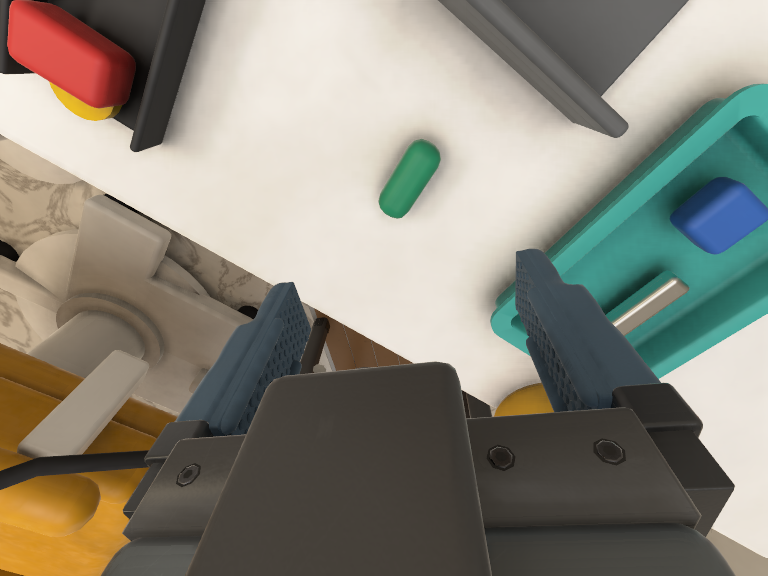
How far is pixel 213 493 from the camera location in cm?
6.7

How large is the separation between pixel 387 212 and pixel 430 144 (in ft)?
0.16

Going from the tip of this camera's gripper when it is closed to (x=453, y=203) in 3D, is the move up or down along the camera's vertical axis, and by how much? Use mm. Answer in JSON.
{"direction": "up", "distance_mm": 61}

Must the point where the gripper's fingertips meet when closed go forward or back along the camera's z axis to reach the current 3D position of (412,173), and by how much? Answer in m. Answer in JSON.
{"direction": "forward", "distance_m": 0.056}

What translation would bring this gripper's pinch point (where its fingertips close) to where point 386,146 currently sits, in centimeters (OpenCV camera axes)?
(-0.8, -9.3, 7.0)

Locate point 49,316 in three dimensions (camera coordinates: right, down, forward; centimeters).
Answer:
(-136.1, 11.6, 144.6)

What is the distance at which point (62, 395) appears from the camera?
77.2cm

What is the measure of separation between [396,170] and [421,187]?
0.73 inches

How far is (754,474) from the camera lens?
0.39 m

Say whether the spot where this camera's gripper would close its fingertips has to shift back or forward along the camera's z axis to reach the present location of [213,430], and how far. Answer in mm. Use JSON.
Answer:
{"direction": "back", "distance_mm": 63}

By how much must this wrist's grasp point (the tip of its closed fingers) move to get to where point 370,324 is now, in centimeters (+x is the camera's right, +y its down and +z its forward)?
(-2.1, 2.9, 14.8)

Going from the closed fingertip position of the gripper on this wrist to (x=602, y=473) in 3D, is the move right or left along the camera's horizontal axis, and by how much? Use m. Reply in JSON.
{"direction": "right", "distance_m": 0.026}

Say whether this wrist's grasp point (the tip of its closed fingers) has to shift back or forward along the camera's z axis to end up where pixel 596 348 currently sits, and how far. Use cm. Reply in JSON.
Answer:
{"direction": "back", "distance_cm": 6.7}

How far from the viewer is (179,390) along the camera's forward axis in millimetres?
1624

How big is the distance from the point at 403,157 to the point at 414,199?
1.03 inches

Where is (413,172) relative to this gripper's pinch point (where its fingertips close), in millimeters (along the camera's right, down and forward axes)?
(9, -72, 56)

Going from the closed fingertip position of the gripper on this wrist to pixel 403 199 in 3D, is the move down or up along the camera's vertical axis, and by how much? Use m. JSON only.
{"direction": "up", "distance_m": 0.058}

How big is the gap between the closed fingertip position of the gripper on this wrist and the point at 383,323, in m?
0.15

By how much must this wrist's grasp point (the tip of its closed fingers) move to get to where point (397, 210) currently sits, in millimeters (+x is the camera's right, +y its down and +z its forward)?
(-1, -52, 69)

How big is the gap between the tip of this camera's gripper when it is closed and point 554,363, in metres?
0.07
